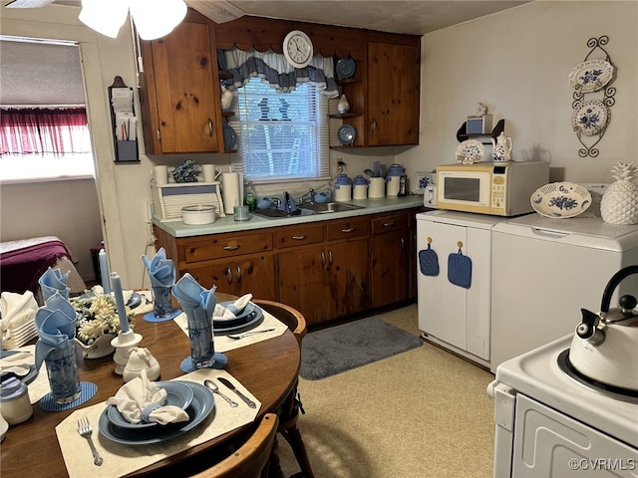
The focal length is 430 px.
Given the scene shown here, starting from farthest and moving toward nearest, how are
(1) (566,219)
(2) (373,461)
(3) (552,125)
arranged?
1. (3) (552,125)
2. (1) (566,219)
3. (2) (373,461)

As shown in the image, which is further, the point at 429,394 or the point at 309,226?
the point at 309,226

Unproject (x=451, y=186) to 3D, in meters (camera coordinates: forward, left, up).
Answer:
(3.00, -0.92, 0.37)

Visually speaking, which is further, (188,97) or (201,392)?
(188,97)

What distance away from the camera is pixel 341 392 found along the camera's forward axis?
8.47ft

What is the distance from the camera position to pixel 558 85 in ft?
9.56

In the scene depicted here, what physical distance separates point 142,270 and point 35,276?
4.30 ft

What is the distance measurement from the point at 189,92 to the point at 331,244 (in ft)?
4.93

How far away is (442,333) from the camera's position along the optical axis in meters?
3.02

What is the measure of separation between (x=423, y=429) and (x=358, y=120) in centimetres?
260

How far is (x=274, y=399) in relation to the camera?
1.15 metres

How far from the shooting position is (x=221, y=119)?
3201mm

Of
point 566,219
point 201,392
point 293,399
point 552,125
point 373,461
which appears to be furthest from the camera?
point 552,125

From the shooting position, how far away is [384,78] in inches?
149

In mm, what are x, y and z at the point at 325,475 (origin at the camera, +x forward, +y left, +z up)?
(1947, -29, -1075)

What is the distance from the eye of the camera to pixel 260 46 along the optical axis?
327 centimetres

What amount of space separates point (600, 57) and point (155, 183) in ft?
10.2

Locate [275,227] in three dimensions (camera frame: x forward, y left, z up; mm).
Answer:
(3090, 313, 83)

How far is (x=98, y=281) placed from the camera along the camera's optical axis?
17.1 feet

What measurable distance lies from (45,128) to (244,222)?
153 inches

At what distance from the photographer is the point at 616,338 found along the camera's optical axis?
1014 mm

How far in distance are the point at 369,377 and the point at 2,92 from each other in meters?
5.10

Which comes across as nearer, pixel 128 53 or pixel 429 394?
pixel 429 394
